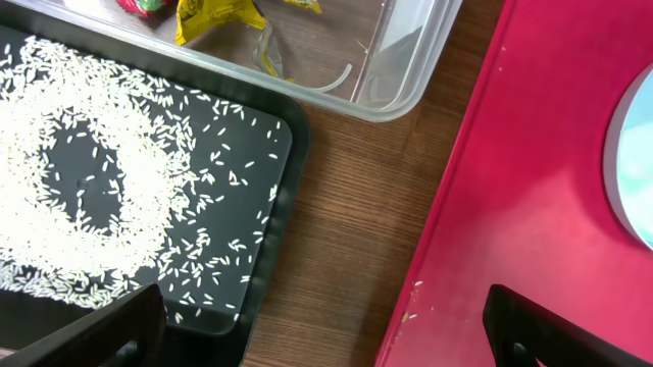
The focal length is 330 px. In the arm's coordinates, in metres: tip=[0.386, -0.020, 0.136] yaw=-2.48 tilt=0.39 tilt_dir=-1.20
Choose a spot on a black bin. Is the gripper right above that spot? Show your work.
Black bin: at (291, 174)
Spot straight below the gripper: (302, 214)
Gap right in the picture: about -0.008 m
Gap up in the picture: about 0.028 m
Picture right, in the arm's axes = (cos(yaw), sin(yaw)) = (cos(-2.48), sin(-2.48)) = (-0.789, -0.614)
Picture up, in the arm's axes = (-sin(yaw), cos(yaw)) = (0.614, -0.789)
Move = gap right * picture right + gap up * picture up = -0.008 * (-0.789, -0.614) + 0.028 * (0.614, -0.789) = (0.024, -0.017) m
Target = tip + move = (0.386, -0.020) + (0.024, -0.017) = (0.410, -0.037) m
Length of the move = sqrt(0.024^2 + (-0.017)^2) = 0.029 m
Lined up (within 0.02 m)? 0.029 >= 0.02, so no
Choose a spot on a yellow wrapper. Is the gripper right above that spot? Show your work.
Yellow wrapper: at (213, 15)
Spot straight below the gripper: (302, 214)
Gap right in the picture: about -0.053 m
Gap up in the picture: about 0.120 m
Picture right, in the arm's axes = (cos(yaw), sin(yaw)) = (cos(-2.48), sin(-2.48)) = (-0.789, -0.614)
Picture up, in the arm's axes = (-sin(yaw), cos(yaw)) = (0.614, -0.789)
Move = gap right * picture right + gap up * picture up = -0.053 * (-0.789, -0.614) + 0.120 * (0.614, -0.789) = (0.115, -0.062) m
Target = tip + move = (0.386, -0.020) + (0.115, -0.062) = (0.501, -0.082) m
Length of the move = sqrt(0.115^2 + (-0.062)^2) = 0.131 m
Lined up (within 0.02 m)? 0.131 >= 0.02, so no
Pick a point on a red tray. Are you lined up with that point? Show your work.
Red tray: at (531, 184)
Spot straight below the gripper: (302, 214)
Gap right in the picture: about 0.177 m
Gap up in the picture: about 0.022 m
Picture right, in the arm's axes = (cos(yaw), sin(yaw)) = (cos(-2.48), sin(-2.48)) = (-0.789, -0.614)
Picture up, in the arm's axes = (-sin(yaw), cos(yaw)) = (0.614, -0.789)
Move = gap right * picture right + gap up * picture up = 0.177 * (-0.789, -0.614) + 0.022 * (0.614, -0.789) = (-0.126, -0.126) m
Target = tip + move = (0.386, -0.020) + (-0.126, -0.126) = (0.260, -0.146) m
Length of the move = sqrt((-0.126)^2 + (-0.126)^2) = 0.178 m
Lined up (within 0.02 m)? 0.178 >= 0.02, so no
